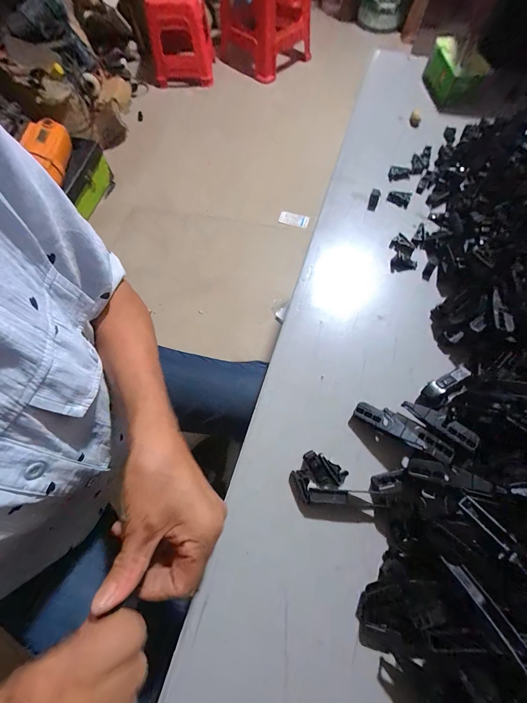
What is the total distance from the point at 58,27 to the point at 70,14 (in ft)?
0.327

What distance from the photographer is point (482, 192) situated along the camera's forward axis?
0.363 m

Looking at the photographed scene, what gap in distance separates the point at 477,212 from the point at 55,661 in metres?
0.528

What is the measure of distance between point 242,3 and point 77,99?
113.5 cm

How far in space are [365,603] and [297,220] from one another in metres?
1.130

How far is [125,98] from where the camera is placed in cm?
119.3

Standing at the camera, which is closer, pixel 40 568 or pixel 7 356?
pixel 7 356

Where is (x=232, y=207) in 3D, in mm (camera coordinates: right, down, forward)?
(-155, -723, 1456)

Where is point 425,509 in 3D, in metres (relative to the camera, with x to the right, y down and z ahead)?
(0.129, 0.125, 0.230)

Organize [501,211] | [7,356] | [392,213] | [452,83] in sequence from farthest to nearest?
[452,83] → [392,213] → [501,211] → [7,356]

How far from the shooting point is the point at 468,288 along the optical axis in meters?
0.316

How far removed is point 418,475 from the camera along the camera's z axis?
244 mm

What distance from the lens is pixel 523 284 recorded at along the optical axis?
0.292m

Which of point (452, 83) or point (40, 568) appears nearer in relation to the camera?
point (40, 568)

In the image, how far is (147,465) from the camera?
0.204 metres

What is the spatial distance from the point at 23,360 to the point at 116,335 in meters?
0.095

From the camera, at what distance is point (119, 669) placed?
15.9 cm

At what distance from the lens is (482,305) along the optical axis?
0.298m

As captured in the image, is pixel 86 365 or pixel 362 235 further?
pixel 362 235

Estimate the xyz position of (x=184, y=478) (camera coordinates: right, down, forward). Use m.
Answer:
(-0.057, 0.093, 0.211)

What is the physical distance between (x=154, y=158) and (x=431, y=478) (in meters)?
1.828

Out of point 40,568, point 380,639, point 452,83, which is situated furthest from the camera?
point 452,83

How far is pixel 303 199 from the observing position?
4.497 feet
